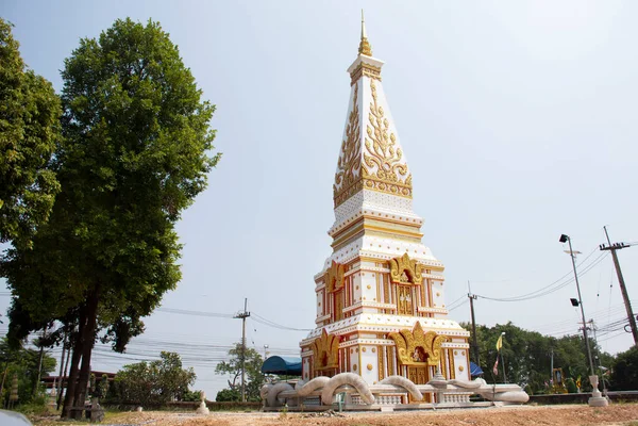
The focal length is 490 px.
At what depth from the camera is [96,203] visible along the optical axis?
14.5 metres

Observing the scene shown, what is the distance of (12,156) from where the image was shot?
33.8 feet

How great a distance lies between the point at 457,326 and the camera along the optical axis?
20.5 m

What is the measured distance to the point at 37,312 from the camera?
49.0 feet

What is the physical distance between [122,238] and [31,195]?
306cm

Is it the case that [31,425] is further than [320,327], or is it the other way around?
[320,327]

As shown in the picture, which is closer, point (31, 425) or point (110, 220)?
point (31, 425)

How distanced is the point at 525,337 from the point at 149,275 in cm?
5397

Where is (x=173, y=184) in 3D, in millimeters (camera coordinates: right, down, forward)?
(-4552, -884, 15375)

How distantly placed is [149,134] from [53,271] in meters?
4.93

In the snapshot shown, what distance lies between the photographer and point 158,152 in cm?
1420

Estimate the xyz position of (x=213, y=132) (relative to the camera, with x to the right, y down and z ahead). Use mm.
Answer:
(-3696, -2804, 17125)

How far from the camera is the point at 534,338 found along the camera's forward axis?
5784 centimetres

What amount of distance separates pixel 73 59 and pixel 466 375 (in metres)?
18.4

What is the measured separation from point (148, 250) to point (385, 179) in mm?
12009

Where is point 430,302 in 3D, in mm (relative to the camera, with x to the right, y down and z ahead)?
(4703, 3803, 20750)

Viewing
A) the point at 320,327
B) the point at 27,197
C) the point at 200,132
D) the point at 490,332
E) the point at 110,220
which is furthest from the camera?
the point at 490,332

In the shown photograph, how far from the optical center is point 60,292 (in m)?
15.0

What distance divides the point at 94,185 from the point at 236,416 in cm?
778

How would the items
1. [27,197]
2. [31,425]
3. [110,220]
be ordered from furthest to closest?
1. [110,220]
2. [27,197]
3. [31,425]

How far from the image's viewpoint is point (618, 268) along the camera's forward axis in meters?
26.8

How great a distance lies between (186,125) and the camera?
15.7 metres

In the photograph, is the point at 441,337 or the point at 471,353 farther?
the point at 471,353
